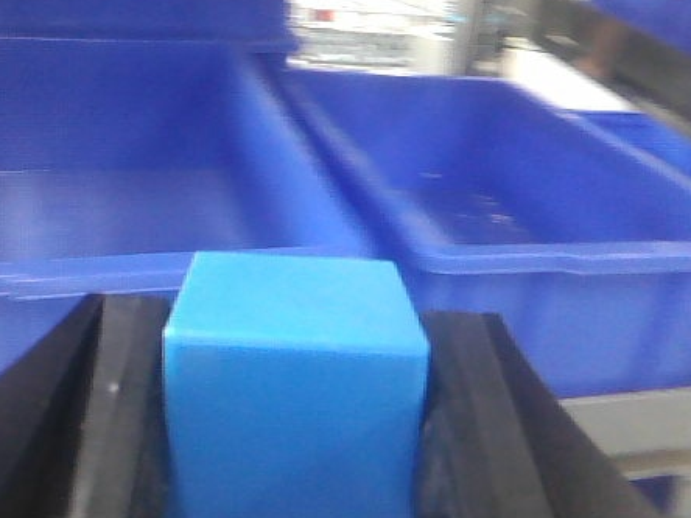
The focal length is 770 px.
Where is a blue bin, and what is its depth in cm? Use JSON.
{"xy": [623, 273], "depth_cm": 59.7}
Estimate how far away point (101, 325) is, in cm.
10.5
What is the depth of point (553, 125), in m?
0.91
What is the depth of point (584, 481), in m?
0.08
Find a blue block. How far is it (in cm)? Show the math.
Location: (298, 353)
Opposite edges: (167, 406), (419, 416)
Apparent size = √((419 − 167)² + (416 − 406)²) = 252 px
Actual size ≈ 3.3 cm
Depth = focal length × actual size ÷ apparent size = 770 × 3.3 ÷ 252 = 10.1 cm
